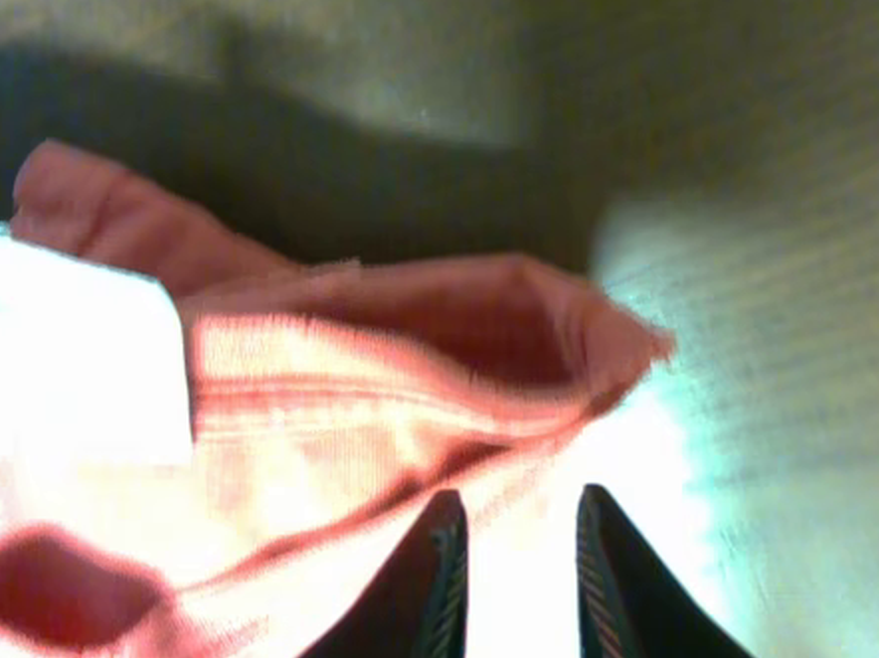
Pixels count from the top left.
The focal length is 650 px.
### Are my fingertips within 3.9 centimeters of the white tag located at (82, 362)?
No.

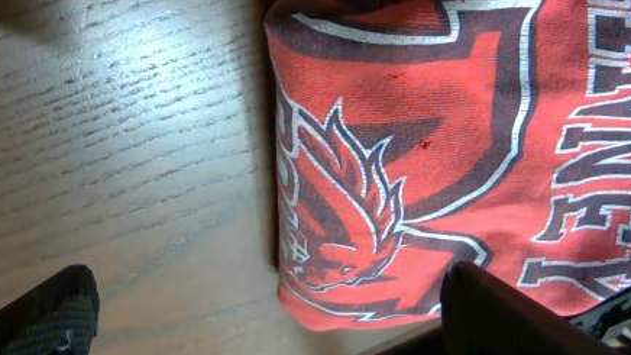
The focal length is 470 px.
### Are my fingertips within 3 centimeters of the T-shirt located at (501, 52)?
No.

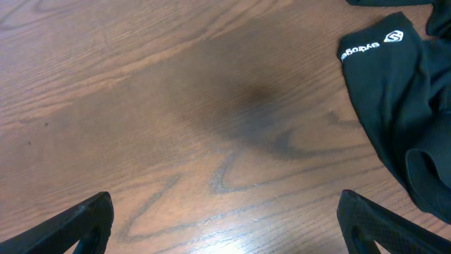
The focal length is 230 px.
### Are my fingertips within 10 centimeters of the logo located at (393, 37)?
No.

